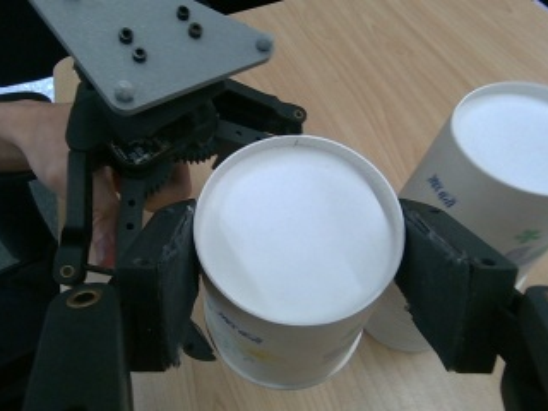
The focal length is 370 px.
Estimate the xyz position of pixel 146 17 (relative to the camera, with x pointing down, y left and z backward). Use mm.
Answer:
(-59, 40, -115)

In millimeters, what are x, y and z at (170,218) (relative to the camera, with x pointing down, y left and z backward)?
(3, 25, -89)

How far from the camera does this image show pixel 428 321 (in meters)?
0.085

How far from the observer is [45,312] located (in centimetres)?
34.2

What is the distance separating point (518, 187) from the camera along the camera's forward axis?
11.9 cm

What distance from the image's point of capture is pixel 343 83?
410 mm

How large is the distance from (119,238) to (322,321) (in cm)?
10.8

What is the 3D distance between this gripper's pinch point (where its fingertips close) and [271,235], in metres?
0.024

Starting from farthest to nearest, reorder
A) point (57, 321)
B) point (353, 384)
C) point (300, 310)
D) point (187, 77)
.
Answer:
point (353, 384)
point (187, 77)
point (300, 310)
point (57, 321)

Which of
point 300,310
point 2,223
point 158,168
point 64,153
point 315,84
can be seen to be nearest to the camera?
point 300,310

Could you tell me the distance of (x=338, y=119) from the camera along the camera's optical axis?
38.2 cm

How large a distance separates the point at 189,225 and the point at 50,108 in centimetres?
18.0

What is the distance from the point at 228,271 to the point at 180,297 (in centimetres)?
1.2

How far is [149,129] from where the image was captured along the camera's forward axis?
140 mm

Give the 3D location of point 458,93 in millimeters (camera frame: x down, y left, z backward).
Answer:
(-118, -192, -393)

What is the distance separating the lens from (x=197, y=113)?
0.164 meters

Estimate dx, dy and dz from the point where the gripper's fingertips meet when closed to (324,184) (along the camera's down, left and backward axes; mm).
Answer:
(-12, -8, 16)

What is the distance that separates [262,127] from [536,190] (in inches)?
4.87

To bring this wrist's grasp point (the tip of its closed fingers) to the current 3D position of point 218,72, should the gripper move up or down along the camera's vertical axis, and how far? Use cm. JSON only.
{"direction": "up", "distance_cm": 5.0}

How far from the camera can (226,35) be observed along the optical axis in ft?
0.409

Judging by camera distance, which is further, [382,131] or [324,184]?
[382,131]

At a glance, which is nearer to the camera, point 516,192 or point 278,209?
point 278,209

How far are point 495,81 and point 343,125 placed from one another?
17.6 centimetres

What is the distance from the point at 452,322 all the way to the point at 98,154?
148mm

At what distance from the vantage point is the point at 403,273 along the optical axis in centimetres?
9.5

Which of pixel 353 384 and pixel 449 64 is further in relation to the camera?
pixel 449 64

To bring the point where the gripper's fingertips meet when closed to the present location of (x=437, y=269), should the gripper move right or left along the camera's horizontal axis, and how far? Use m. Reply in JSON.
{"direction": "right", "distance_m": 0.029}
